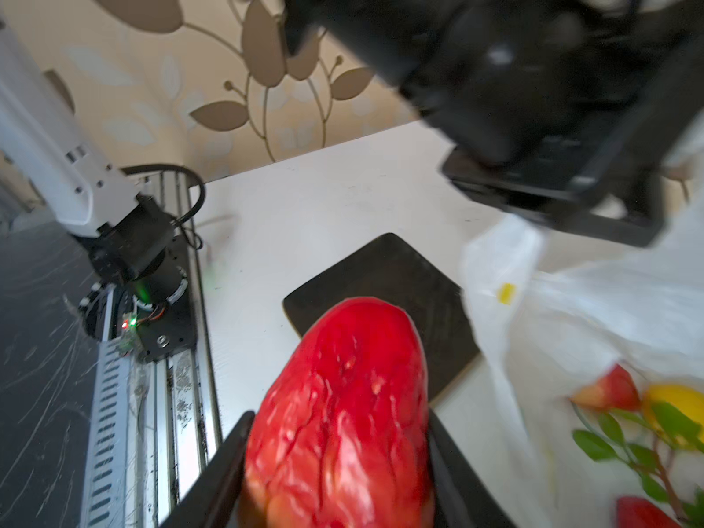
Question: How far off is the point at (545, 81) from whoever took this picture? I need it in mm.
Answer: Roughly 107 mm.

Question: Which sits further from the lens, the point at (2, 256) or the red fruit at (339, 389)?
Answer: The point at (2, 256).

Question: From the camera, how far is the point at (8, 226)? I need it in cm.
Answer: Roughly 50.2 cm.

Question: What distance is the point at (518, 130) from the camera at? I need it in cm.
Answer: Roughly 11.7 cm.

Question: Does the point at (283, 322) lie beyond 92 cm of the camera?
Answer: No.

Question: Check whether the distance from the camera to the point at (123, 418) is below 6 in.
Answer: No.

